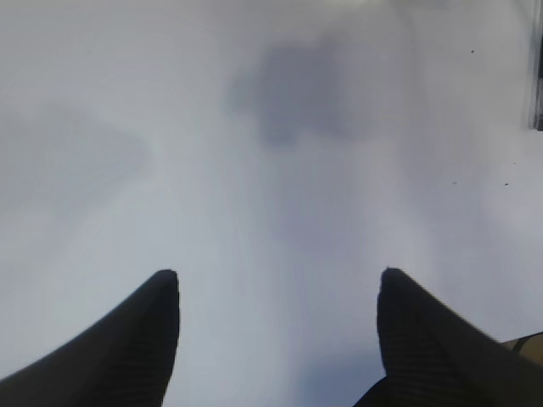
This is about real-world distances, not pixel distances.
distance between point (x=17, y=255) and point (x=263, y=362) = 17.3 cm
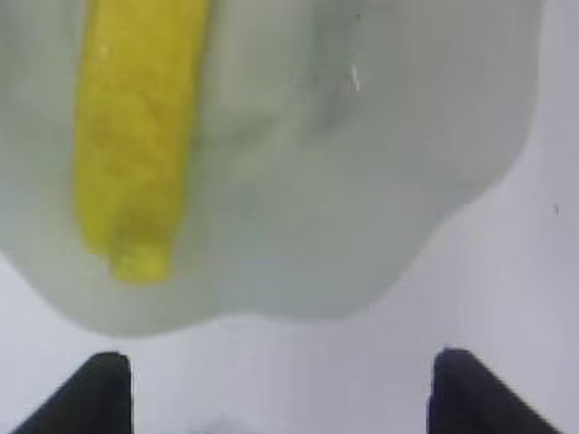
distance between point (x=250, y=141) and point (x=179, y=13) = 5.9 cm
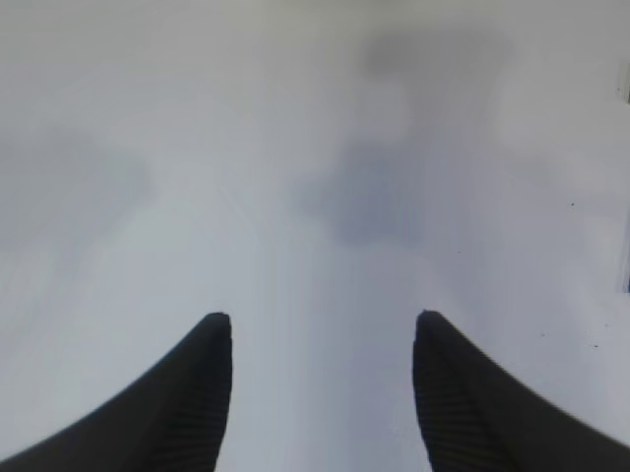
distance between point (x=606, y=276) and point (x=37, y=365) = 37.0 cm
